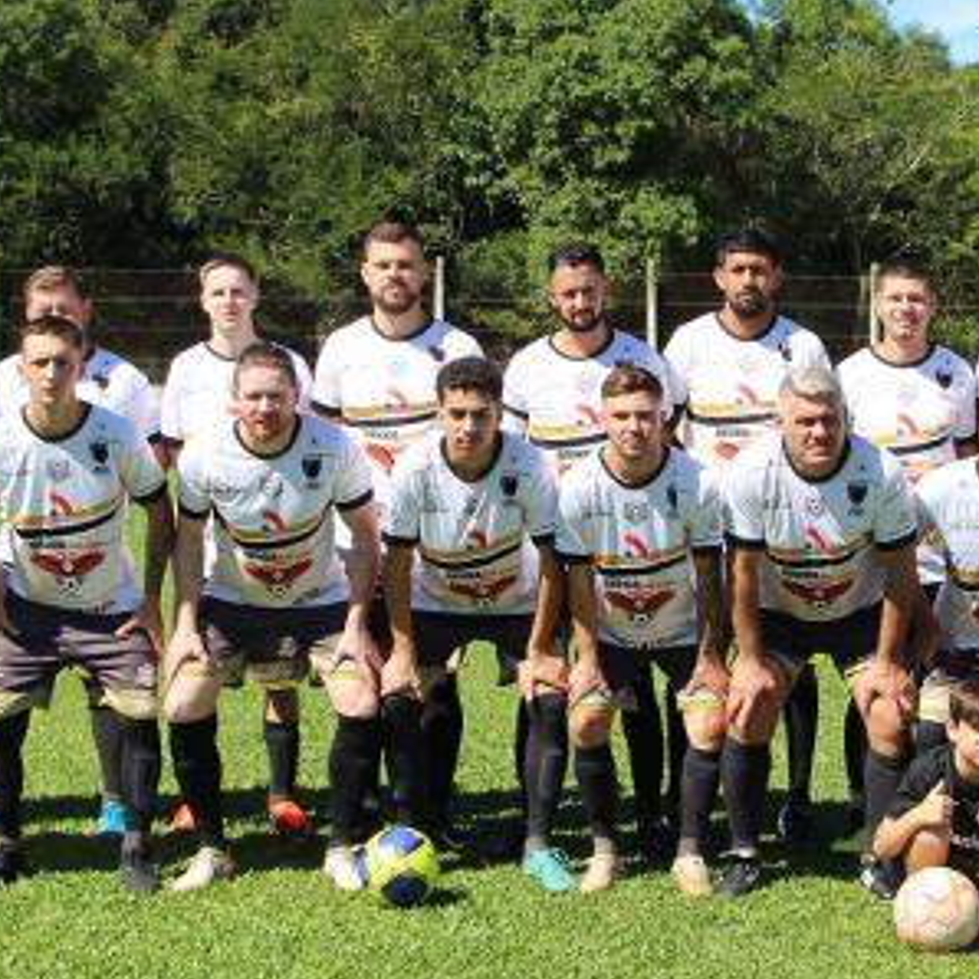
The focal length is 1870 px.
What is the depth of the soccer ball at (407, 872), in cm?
549.2
